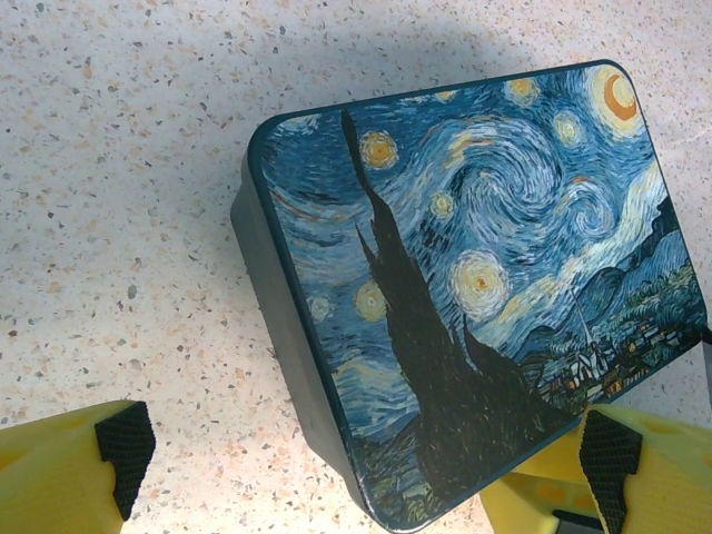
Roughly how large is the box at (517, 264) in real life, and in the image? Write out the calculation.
Real size ≈ 18.1 cm
Edge pixels: (275, 347), (673, 212)
Size in the image = √((673 − 275)² + (347 − 212)²) = 420 px
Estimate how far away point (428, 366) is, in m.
0.13
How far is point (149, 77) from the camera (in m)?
0.18
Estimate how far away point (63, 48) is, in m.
0.17
